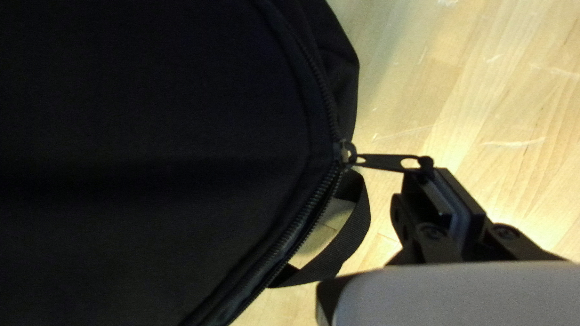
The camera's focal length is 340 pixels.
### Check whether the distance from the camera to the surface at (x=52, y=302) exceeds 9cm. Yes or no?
yes

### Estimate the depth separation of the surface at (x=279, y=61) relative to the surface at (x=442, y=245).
Something like 8.0cm.

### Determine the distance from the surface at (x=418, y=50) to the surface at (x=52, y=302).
That's roughly 27.5cm.

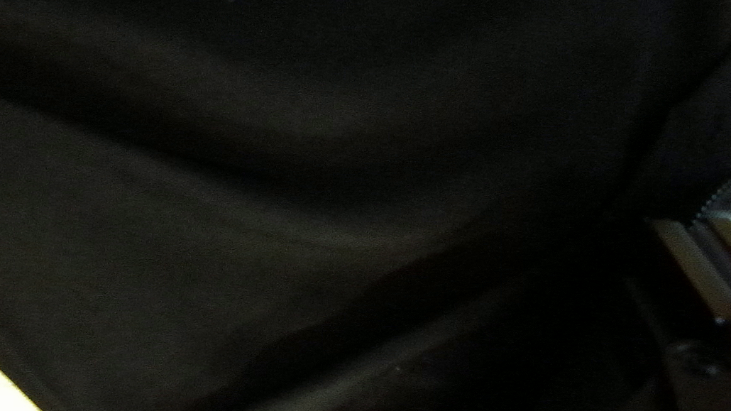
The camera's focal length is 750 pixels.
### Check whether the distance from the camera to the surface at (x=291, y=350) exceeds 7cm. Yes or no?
yes

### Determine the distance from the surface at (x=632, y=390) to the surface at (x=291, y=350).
That's roughly 6.9cm.

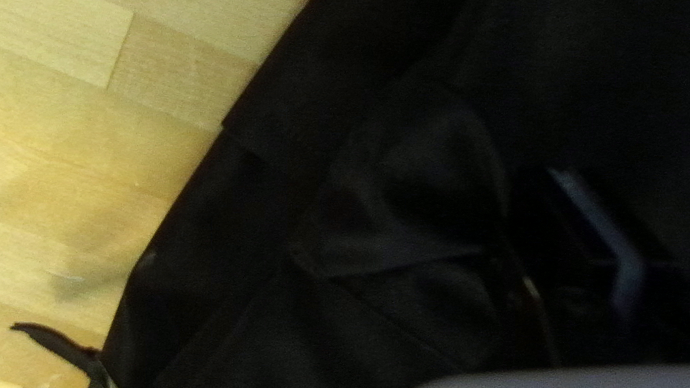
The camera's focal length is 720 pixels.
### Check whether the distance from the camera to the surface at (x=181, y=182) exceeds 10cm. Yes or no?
yes

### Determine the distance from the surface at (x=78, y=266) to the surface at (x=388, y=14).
That's roughly 14.3cm.

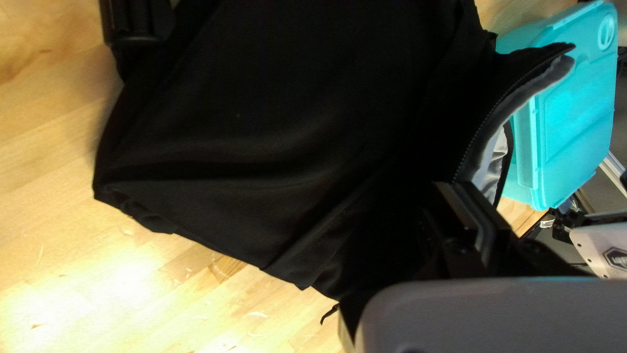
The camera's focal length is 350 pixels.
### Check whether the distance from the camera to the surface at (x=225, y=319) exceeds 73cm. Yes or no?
no

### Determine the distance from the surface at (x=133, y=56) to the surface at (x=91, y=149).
That's roughly 7.3cm.

